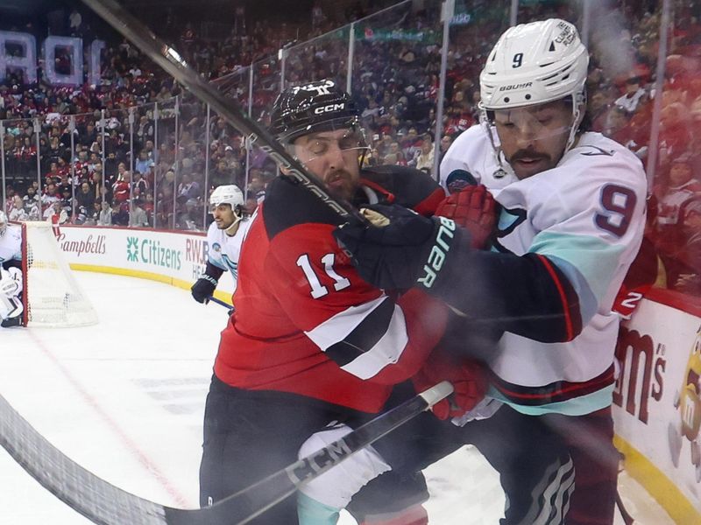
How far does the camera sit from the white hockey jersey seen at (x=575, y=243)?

2.511 metres

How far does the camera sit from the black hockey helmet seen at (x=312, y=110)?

2.861 metres

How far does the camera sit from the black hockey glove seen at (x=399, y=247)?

2.492 metres

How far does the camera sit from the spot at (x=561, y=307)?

2.515 metres

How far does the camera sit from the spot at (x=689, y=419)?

4.195 metres

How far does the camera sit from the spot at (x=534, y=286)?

2.487 metres

